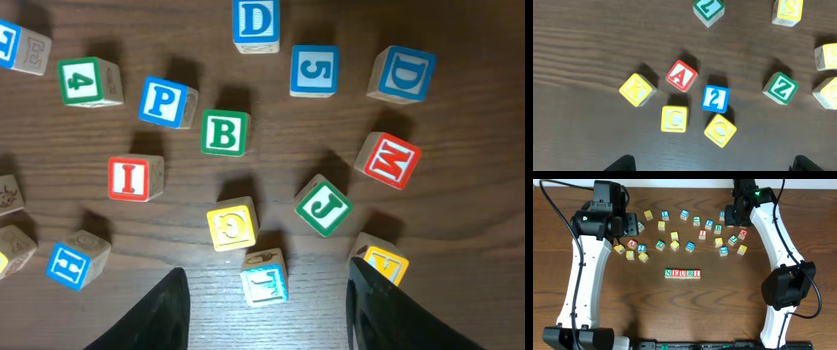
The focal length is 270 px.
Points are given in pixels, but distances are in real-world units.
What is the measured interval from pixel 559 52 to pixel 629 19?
0.343ft

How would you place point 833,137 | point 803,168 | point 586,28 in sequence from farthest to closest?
point 586,28 > point 833,137 > point 803,168

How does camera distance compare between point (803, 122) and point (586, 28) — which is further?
point (586, 28)

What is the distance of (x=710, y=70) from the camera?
1.173 feet

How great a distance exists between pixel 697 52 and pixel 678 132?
10.8 cm

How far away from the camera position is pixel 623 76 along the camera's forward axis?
0.368 metres

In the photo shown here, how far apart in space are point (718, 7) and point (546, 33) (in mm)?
236

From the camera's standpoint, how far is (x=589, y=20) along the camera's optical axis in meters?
0.377

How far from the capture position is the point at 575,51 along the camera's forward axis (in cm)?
37.6

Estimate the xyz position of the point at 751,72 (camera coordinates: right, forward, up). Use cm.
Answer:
(8.9, 35.2, 1.8)

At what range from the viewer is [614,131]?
0.366 m

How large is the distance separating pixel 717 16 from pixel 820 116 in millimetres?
187

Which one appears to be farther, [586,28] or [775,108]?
[586,28]

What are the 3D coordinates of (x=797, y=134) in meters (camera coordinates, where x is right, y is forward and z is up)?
(0.147, 0.343, -0.063)

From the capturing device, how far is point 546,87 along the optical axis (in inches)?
14.86

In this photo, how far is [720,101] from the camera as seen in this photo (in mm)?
324

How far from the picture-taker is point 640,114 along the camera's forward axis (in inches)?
14.32

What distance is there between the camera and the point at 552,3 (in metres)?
0.383

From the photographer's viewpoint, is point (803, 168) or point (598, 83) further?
point (598, 83)

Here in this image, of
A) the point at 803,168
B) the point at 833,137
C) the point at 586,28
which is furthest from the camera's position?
the point at 586,28

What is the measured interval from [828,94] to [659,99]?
21.3 centimetres

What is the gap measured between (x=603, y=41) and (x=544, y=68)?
3.43 inches

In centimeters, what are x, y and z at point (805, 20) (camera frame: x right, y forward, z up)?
(16.3, 34.8, 8.8)
